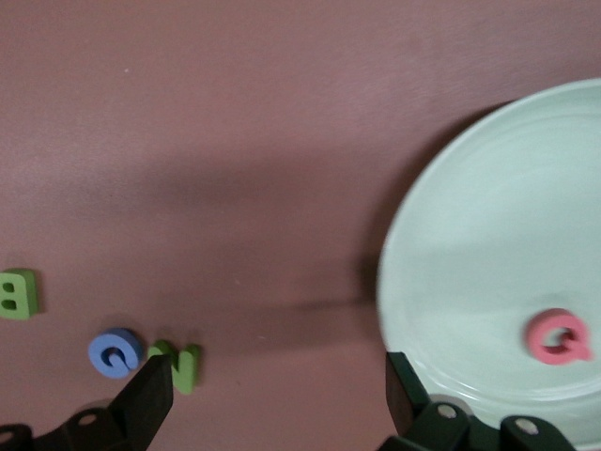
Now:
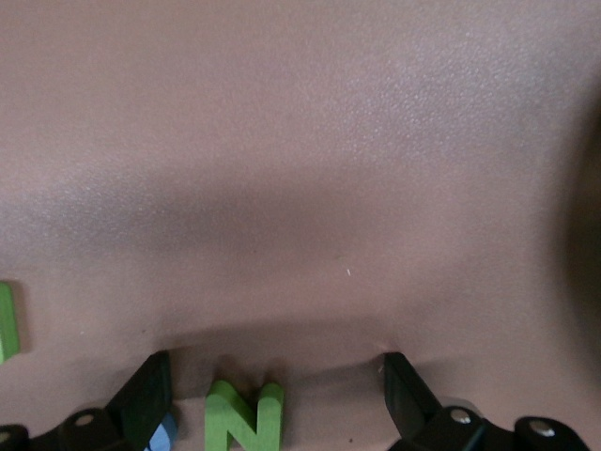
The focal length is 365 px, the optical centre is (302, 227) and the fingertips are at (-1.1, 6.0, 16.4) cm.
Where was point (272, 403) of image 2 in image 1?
[189, 355]
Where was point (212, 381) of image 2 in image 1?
[155, 340]
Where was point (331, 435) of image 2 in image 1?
[227, 378]
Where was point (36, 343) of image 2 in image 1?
[49, 306]
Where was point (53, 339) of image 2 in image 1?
[61, 303]
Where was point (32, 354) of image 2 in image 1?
[47, 314]
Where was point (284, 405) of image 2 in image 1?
[198, 357]
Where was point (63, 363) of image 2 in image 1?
[68, 319]
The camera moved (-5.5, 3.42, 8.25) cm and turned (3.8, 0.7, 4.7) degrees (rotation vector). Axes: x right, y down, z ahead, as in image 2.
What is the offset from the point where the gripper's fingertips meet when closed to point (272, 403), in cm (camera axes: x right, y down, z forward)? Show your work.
In image 1: (189, 355)
Lens distortion: small
With the camera's turn undone = (189, 355) rotated by (-3.8, -0.7, -4.7) degrees = (193, 393)
Parallax in x = 193 - 272 = -79 px
Pixels from centre = 193 - 302 = -109 px
Depth = (focal length × move right - pixels from centre × move ahead) / parallax = (365 × (-5.5) - (-109) × 8.25) / (-79) = (-2007.5 - (-899.25)) / (-79) = -1108.25 / (-79) = 14.0 cm
Right of the camera = (x - centre x) × depth / focal length = (272 - 302) × 14.0 / 365 = -1.2 cm
Down from the camera = (y - centre y) × depth / focal length = (403 - 227) × 14.0 / 365 = 6.8 cm
Offset = (right, down, depth) - fingertips = (-1.2, 6.8, 14.0) - (-1.1, 6.0, 16.4) = (-0.1, 0.8, -2.4) cm
Between the fingers? yes
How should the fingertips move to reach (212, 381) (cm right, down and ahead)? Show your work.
In image 1: (155, 340)
Lens distortion: small
With the camera's turn undone = (155, 340) rotated by (-3.8, -0.7, -4.7) degrees = (157, 380)
Parallax in x = 157 - 212 = -55 px
Pixels from centre = 157 - 302 = -145 px
Depth = (focal length × move right - pixels from centre × move ahead) / parallax = (365 × (-5.5) - (-145) × 8.25) / (-55) = (-2007.5 - (-1196.25)) / (-55) = -811.25 / (-55) = 14.8 cm
Right of the camera = (x - centre x) × depth / focal length = (212 - 302) × 14.8 / 365 = -3.6 cm
Down from the camera = (y - centre y) × depth / focal length = (381 - 227) × 14.8 / 365 = 6.2 cm
Offset = (right, down, depth) - fingertips = (-3.6, 6.2, 14.8) - (-1.1, 6.0, 16.4) = (-2.5, 0.2, -1.6) cm
Between the fingers? maybe
